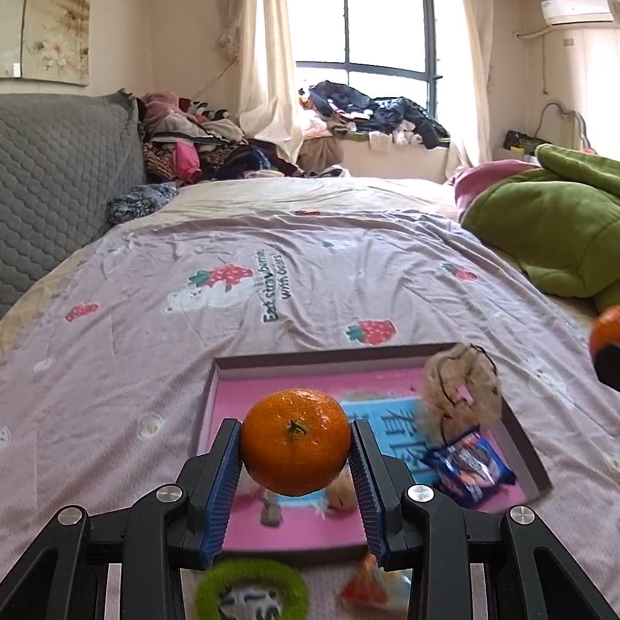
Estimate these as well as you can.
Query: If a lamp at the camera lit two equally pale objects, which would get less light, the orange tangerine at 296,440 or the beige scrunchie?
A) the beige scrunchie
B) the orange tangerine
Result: A
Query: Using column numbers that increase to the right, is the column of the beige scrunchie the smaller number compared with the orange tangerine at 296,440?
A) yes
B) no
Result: B
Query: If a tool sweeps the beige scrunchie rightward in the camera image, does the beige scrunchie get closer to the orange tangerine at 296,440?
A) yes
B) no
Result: B
